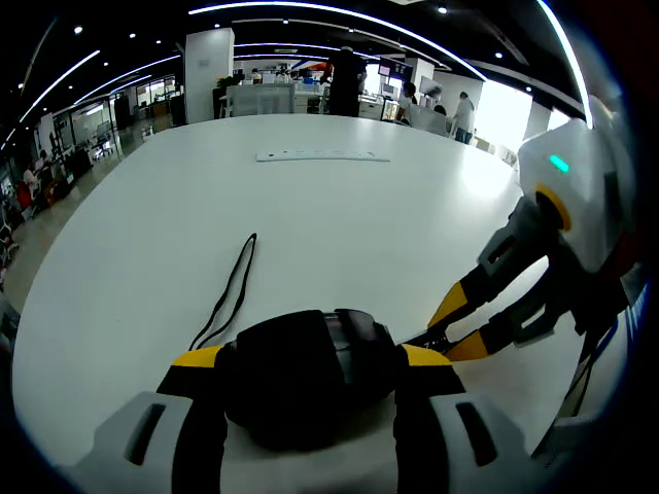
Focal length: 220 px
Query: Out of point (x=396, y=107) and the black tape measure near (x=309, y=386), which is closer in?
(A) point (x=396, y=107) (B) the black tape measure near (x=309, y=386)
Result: B
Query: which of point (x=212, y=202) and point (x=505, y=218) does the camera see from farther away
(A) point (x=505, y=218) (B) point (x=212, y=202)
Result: A
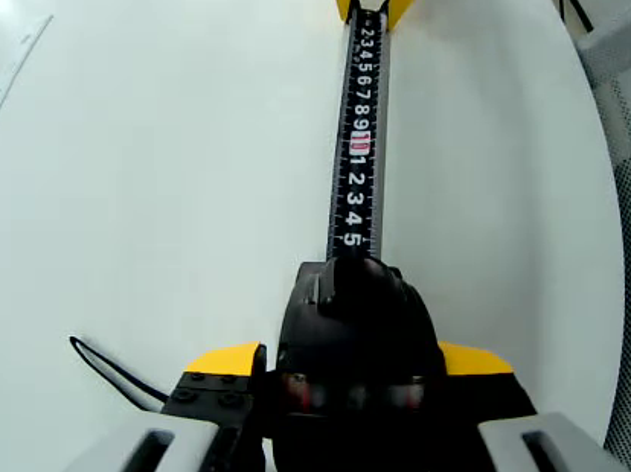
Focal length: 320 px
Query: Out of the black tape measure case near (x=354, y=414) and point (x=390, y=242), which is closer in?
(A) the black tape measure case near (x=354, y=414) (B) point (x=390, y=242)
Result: A
